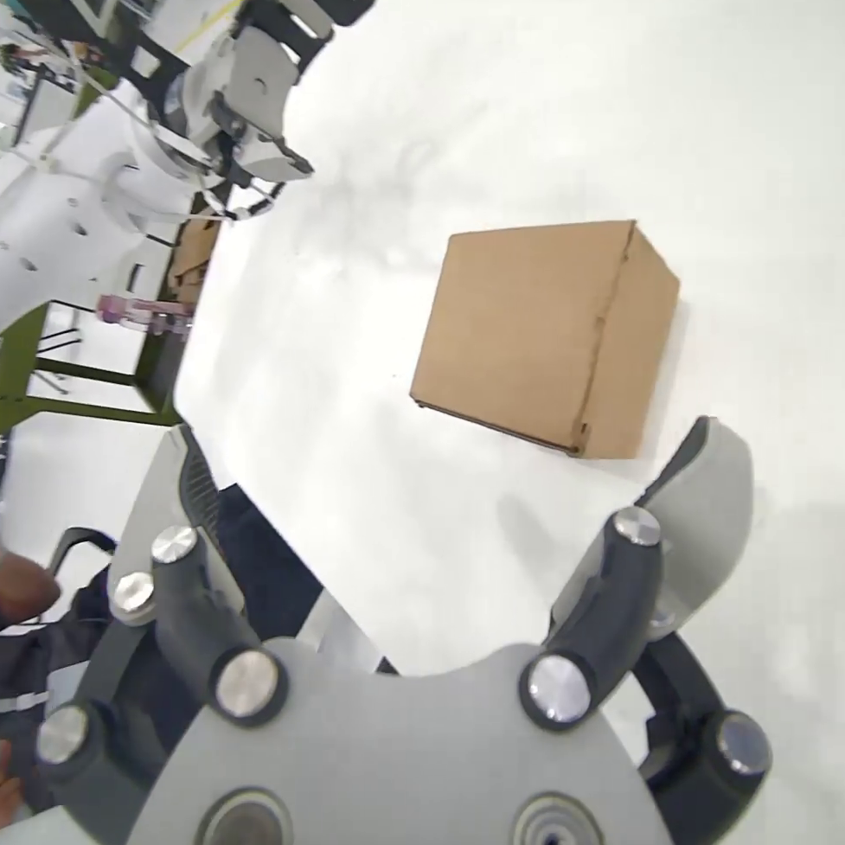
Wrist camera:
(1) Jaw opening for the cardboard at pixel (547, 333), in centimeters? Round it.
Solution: Just about 10 centimeters.
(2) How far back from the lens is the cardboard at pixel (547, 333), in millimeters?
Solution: Roughly 151 millimeters from the viewpoint.
